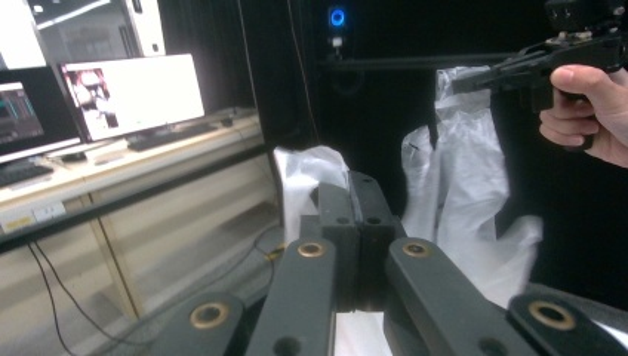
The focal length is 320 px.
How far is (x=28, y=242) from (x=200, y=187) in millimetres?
869

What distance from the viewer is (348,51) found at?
1407mm

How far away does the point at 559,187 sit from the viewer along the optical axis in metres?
1.02

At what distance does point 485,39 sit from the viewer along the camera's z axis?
107.4 cm

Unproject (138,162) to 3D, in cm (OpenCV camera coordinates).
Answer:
(-74.4, -6.7, 135.3)

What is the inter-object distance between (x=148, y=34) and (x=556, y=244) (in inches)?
92.29

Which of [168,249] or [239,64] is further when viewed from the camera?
[239,64]

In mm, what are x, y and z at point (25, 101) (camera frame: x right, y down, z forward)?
(-1187, -315, 1313)

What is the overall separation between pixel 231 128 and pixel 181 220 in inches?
21.66

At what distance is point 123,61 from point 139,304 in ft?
3.77

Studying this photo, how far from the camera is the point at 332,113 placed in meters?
1.56

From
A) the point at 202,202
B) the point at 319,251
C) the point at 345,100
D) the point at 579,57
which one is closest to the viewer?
the point at 319,251

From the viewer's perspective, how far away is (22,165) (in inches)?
52.32

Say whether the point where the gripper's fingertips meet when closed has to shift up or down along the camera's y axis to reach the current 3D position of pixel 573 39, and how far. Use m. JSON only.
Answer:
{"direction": "up", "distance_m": 0.133}

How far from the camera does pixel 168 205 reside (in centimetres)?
154.2

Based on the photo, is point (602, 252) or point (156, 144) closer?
point (602, 252)

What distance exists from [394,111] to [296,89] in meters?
0.46

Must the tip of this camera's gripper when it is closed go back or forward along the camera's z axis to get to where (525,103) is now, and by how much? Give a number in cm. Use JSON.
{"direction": "forward", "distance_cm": 20.4}

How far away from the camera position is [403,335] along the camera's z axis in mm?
70

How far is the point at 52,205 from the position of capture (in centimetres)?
114.2

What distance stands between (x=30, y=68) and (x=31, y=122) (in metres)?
0.22

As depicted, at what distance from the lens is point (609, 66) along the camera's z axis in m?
0.27

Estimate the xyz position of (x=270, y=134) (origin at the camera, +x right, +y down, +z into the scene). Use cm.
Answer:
(-20.2, -20.2, 148.0)

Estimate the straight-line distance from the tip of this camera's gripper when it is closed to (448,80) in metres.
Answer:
0.26

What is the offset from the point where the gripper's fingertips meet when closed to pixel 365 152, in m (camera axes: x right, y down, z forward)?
(0.230, -0.131, 1.407)

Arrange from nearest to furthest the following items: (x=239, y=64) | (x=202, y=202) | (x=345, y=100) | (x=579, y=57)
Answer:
(x=579, y=57)
(x=345, y=100)
(x=202, y=202)
(x=239, y=64)

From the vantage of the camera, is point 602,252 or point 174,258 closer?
point 602,252
